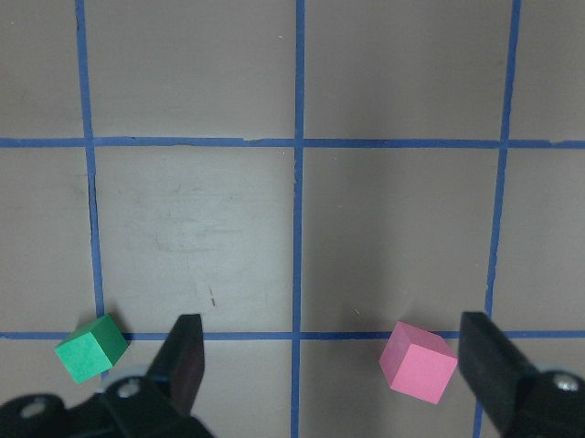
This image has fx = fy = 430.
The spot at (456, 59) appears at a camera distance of 47.9 cm.
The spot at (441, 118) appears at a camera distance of 49.0 cm.
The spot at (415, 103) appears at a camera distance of 48.6 cm.
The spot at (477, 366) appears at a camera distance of 12.9 cm.
